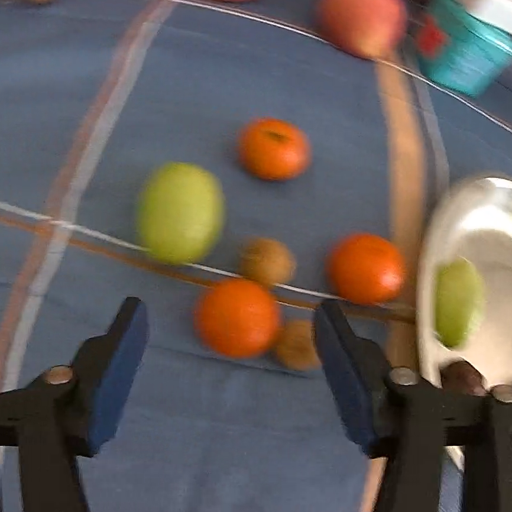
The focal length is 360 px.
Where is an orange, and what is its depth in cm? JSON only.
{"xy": [238, 316], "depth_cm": 15.3}
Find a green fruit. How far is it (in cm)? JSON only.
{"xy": [182, 199], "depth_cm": 16.8}
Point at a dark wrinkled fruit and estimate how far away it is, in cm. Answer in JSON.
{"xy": [462, 378], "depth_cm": 15.3}
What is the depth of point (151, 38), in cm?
25.5
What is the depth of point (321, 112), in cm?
24.7
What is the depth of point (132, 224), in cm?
19.1
